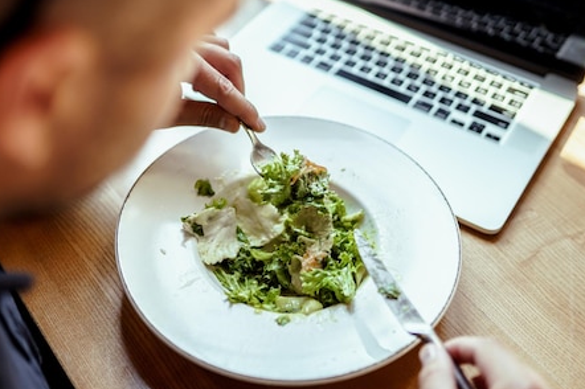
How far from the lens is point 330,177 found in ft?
2.85

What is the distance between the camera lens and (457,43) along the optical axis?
1145mm

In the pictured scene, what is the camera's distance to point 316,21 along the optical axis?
46.0 inches

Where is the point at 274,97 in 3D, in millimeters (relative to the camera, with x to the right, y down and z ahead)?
(-27, -144, 1031)

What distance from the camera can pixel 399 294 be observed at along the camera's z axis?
2.32 feet

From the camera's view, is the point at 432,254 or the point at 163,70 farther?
the point at 432,254

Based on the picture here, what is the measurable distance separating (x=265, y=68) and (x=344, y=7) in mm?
234

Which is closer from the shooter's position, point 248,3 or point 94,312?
point 94,312

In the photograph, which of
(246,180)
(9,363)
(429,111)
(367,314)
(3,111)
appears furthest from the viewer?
(429,111)

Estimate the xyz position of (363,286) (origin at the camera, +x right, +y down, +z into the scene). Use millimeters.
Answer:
(74, 96, 743)

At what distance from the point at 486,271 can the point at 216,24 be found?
0.49 metres

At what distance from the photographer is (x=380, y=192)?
85 cm

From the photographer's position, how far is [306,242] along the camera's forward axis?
78 cm

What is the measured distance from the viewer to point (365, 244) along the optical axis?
0.77 meters

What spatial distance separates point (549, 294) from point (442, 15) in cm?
53

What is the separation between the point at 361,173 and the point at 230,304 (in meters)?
0.25

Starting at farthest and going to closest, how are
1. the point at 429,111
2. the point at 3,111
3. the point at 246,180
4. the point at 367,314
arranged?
the point at 429,111, the point at 246,180, the point at 367,314, the point at 3,111

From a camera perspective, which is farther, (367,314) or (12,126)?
(367,314)

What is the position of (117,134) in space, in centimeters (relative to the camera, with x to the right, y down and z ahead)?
(-11, -4, 43)

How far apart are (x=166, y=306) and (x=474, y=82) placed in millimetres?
612

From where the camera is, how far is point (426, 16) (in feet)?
3.79

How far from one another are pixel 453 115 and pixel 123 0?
0.72 m

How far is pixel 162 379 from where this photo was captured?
0.69 meters
